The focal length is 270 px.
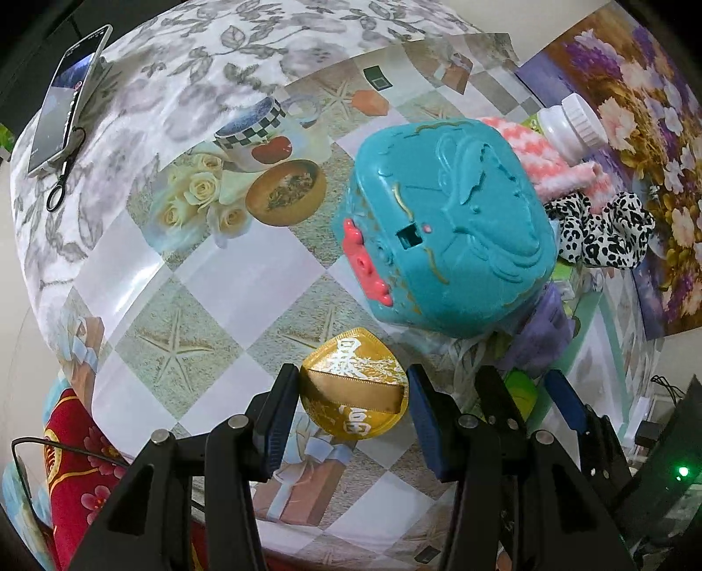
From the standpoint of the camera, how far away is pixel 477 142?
0.084 m

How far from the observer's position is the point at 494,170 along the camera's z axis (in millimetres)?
84

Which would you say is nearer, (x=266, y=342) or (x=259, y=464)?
(x=259, y=464)

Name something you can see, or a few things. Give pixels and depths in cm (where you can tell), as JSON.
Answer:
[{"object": "teal plastic case", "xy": [448, 224], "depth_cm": 7.9}, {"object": "round gold pouch", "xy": [353, 391], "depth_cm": 11.3}, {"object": "phone", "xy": [66, 101]}]

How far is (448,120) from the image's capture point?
8.6 cm

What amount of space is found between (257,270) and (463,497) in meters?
0.143

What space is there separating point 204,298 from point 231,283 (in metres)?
0.019

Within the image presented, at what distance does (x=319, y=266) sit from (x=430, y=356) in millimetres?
93

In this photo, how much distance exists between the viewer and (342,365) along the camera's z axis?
11.5 centimetres

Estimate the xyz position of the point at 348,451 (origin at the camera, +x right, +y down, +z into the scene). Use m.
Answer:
(-0.001, 0.097, 0.155)

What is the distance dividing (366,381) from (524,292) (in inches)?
2.94

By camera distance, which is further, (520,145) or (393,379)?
(520,145)

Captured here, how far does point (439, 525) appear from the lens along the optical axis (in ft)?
0.544

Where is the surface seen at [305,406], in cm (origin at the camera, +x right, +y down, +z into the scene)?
(-2.1, 4.9, 11.8)

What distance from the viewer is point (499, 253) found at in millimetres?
82

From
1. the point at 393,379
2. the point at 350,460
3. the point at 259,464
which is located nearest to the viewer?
the point at 259,464

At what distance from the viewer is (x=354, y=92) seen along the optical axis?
165 millimetres

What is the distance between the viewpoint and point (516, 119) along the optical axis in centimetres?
21.7
